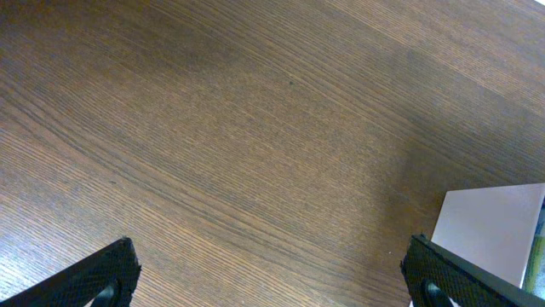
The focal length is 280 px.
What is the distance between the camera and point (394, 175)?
10.93 inches

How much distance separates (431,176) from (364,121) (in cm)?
8.8

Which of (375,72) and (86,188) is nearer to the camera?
(86,188)

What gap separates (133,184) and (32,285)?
10.9 centimetres

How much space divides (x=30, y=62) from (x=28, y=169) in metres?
0.105

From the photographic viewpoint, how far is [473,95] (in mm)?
307

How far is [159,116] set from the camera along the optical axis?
26.5cm

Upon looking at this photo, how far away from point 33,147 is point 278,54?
24.8cm

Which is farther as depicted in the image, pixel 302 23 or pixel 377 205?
pixel 302 23

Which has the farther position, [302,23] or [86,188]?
[302,23]

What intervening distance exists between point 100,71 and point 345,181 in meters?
0.263

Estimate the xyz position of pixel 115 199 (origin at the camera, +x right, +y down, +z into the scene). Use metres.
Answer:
(-0.141, 0.040, 0.245)

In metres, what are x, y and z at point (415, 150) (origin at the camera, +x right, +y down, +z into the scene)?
(0.147, -0.004, 0.286)

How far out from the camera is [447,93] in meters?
0.304

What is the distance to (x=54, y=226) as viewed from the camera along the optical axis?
0.236 meters

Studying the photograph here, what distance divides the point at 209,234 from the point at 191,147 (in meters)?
0.083

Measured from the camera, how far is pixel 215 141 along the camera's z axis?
266mm

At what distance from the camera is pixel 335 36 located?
0.304 meters

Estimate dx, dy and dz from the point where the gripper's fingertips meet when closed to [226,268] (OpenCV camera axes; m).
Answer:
(-0.041, 0.067, 0.148)

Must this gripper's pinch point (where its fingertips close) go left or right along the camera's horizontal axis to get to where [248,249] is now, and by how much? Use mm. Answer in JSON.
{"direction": "left", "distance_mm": 22}

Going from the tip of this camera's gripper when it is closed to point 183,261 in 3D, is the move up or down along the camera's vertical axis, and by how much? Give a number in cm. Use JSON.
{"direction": "down", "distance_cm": 6.0}

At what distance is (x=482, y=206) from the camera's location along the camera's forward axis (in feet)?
0.747

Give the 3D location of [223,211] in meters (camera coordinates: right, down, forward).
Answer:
(-0.046, 0.052, 0.253)

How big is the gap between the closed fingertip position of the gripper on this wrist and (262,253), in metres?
0.164

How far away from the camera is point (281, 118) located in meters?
0.278
